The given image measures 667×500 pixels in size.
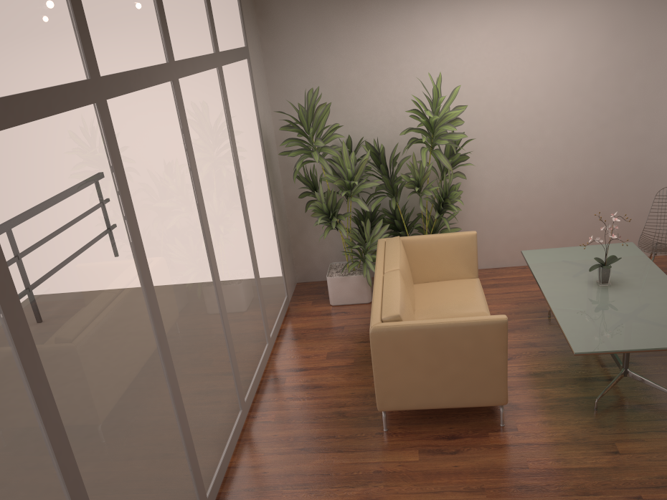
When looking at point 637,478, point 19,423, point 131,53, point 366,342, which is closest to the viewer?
point 19,423

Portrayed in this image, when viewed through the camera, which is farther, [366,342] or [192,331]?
[366,342]

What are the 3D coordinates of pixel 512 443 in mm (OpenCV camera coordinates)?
(1144, 1239, 3965)

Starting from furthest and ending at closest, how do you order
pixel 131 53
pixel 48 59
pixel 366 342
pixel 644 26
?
pixel 644 26, pixel 366 342, pixel 131 53, pixel 48 59

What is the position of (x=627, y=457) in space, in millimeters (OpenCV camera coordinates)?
(1764, 1246, 3720)

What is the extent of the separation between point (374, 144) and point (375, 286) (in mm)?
1988

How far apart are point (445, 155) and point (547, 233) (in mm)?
1477

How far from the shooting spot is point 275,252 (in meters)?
6.04

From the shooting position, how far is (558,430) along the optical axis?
404 cm

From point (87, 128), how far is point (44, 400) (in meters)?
1.16

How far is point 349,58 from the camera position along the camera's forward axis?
6.21 m

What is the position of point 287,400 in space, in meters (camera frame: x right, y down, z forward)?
(-0.35, 1.15, 4.76)

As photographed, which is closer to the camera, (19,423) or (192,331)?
(19,423)

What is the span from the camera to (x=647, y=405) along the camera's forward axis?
4.18 meters

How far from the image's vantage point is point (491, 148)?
6.36 metres

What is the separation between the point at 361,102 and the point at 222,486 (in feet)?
12.9

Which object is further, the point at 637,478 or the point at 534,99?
the point at 534,99

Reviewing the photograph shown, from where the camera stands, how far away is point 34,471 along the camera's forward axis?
2073 millimetres

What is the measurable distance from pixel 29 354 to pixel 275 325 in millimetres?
3711

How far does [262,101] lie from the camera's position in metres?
6.13

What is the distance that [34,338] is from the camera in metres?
2.16

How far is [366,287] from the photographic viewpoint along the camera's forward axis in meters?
6.23

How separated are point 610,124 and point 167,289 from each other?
4738mm
